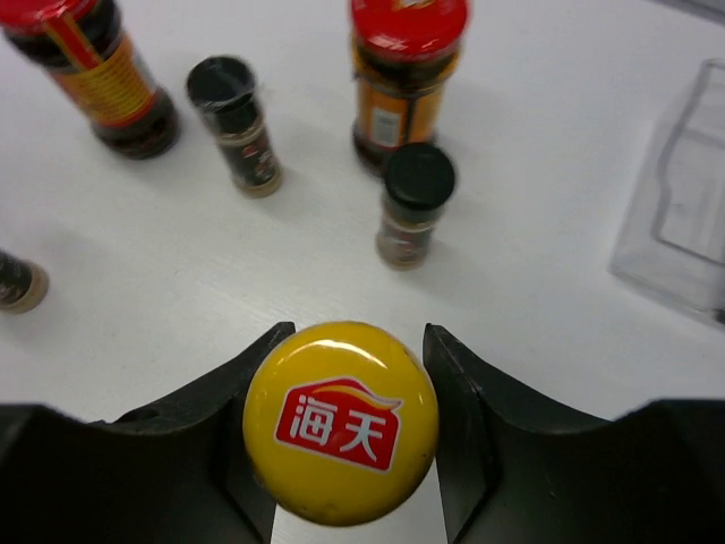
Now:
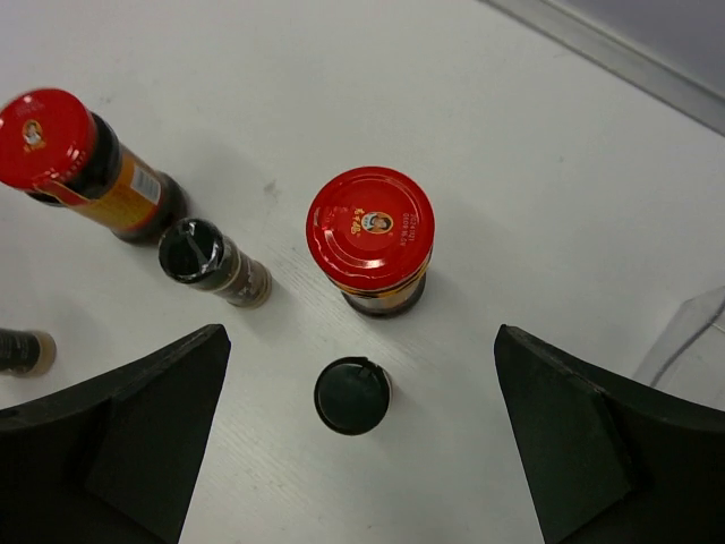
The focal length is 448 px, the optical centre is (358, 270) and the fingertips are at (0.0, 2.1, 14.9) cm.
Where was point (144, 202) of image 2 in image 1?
[142, 87]
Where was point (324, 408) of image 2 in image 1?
[400, 187]
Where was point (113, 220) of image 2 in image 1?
[113, 101]
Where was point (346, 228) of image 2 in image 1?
out of view
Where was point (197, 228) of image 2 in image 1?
[226, 62]
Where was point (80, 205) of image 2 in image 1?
[85, 68]
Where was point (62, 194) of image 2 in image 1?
[71, 42]
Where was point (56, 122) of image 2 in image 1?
out of view
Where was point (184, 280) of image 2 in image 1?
[215, 109]
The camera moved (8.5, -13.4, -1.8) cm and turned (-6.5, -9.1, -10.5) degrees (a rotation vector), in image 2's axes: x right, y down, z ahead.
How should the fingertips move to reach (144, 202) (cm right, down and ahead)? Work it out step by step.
Match in image 1: (142, 87)
Lens distortion: small
With the camera's turn undone = (142, 87) rotated by (6.5, 9.1, 10.5) degrees = (255, 6)
Parallax in y = 6 − 202 = -196 px
Pixels from centre = 6 − 270 = -264 px
Depth = (focal length × move down − pixels from centre × move ahead) ÷ parallax = (448 × (-13.4) − (-264) × (-1.8)) ÷ (-196) = (-6003.2 − 475.2) ÷ (-196) = -6478.4 ÷ (-196) = 33.1 cm
Right of the camera ≈ -16.0 cm
Down from the camera ≈ -5.1 cm
Offset = (right, down, depth) − fingertips = (-16.0, -5.1, 33.1) − (0.0, 2.1, 14.9) = (-16.0, -7.2, 18.2) cm
Between the fingers? no
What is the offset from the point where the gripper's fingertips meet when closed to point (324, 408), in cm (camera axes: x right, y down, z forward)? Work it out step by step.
Match in image 1: (400, 187)
Lens distortion: small
With the camera's turn undone = (400, 187) rotated by (6.5, 9.1, 10.5) degrees = (496, 146)
Parallax in y = 146 − 408 = -262 px
Pixels from centre = 146 − 270 = -124 px
Depth = (focal length × move down − pixels from centre × move ahead) ÷ parallax = (448 × (-13.4) − (-124) × (-1.8)) ÷ (-262) = (-6003.2 − 223.2) ÷ (-262) = -6226.4 ÷ (-262) = 23.8 cm
Right of the camera = (x − centre x) × depth ÷ focal length = (324 − 358) × 23.8 ÷ 448 = -1.8 cm
Down from the camera = (y − centre y) × depth ÷ focal length = (408 − 270) × 23.8 ÷ 448 = 7.3 cm
Offset = (right, down, depth) − fingertips = (-1.8, 7.3, 23.8) − (0.0, 2.1, 14.9) = (-1.8, 5.2, 8.9) cm
Between the fingers? no
